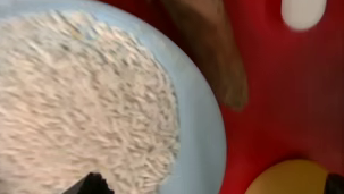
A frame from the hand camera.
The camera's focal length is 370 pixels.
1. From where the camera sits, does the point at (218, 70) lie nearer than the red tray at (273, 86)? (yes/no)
yes
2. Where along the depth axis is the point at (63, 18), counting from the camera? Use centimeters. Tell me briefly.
The z-distance from the camera to the point at (63, 18) is 13.8 centimeters.
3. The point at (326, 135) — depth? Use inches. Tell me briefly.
The distance from the camera to the point at (326, 135) is 7.7 inches.
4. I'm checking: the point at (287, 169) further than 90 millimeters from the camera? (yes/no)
yes
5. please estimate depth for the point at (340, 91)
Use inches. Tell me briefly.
Measured from the camera, the point at (340, 91) is 7.3 inches away.
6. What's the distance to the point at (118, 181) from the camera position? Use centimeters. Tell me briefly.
In camera coordinates, the point at (118, 181) has a depth of 16.6 centimeters.
